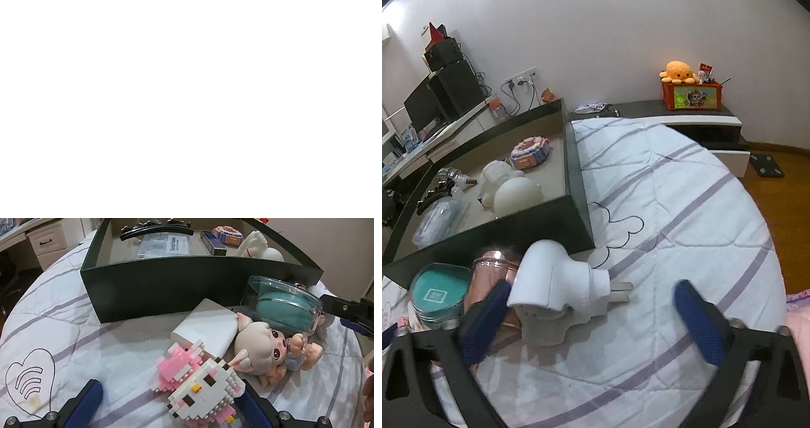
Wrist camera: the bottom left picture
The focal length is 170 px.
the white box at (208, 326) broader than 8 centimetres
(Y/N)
N.

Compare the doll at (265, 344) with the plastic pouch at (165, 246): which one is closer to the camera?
The doll.

